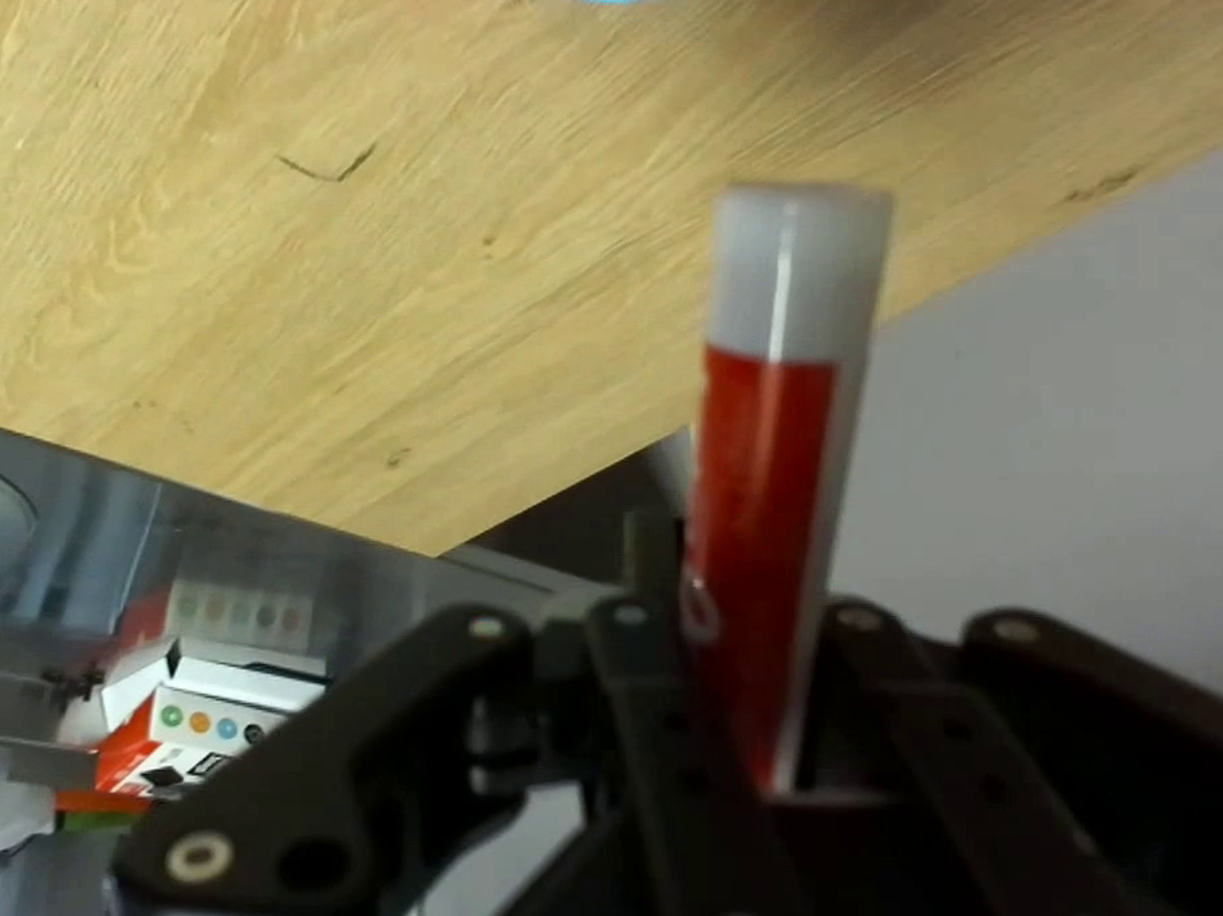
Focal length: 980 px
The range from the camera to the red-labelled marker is 0.11 meters.
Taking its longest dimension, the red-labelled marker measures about 0.06 meters.
